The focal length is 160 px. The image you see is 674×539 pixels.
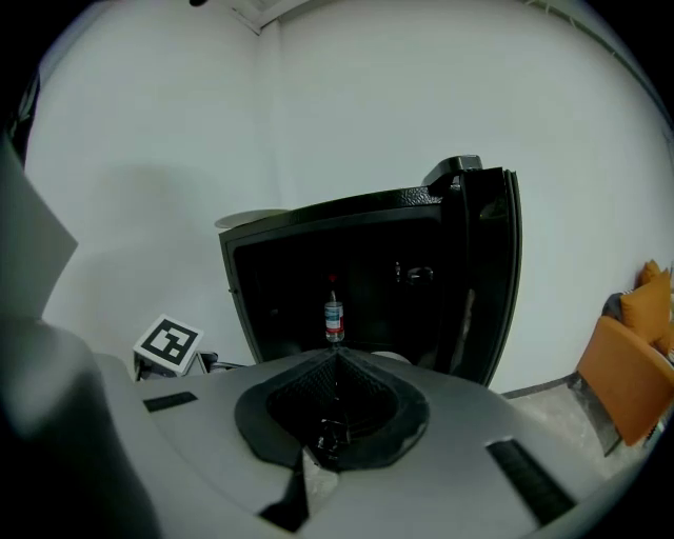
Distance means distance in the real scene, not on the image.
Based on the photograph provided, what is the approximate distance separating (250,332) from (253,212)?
0.227 m

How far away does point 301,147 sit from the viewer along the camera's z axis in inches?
21.51

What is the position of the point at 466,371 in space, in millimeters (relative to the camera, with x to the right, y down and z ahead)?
(143, 112, 130)

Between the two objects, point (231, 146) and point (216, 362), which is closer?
point (216, 362)

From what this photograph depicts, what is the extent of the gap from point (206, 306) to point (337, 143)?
747mm

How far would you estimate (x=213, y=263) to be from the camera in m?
0.477

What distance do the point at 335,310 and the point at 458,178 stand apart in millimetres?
452

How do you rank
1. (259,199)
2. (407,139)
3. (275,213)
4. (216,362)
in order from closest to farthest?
(216,362) → (275,213) → (407,139) → (259,199)

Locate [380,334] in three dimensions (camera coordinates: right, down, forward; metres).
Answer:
(0.143, 0.209, 0.492)

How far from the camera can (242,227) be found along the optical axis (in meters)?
0.230

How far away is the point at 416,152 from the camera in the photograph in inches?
16.56

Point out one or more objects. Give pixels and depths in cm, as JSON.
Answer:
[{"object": "bottle", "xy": [333, 317], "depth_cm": 49.3}]

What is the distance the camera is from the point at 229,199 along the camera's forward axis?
20.78 inches

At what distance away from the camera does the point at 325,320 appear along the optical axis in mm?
507

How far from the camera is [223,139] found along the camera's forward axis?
18.20 inches

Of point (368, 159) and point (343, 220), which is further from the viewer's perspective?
point (368, 159)

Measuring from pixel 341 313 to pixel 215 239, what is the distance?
0.518 meters

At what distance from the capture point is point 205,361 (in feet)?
0.426
